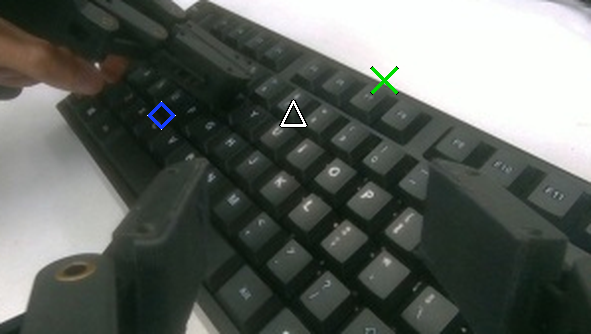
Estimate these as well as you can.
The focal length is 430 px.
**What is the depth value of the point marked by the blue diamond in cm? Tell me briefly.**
Roughly 24.0 centimeters.

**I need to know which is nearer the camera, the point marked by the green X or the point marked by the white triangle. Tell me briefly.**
The point marked by the white triangle, I think.

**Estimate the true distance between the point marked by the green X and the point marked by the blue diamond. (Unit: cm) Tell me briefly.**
Estimated: 12.7 centimeters.

